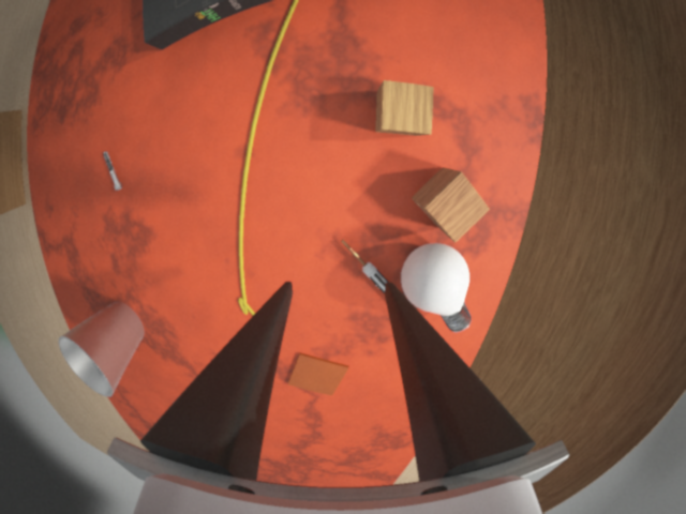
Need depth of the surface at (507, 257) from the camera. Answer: Measured from the camera, the surface at (507, 257) is 0.236 meters away.
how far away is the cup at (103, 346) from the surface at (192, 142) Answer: The direct distance between the surface at (192, 142) and the cup at (103, 346) works out to 0.233 meters.
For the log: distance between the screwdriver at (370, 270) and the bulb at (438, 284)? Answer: The screwdriver at (370, 270) and the bulb at (438, 284) sit about 0.065 meters from each other.
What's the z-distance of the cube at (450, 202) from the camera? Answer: The distance from the camera to the cube at (450, 202) is 0.178 meters.
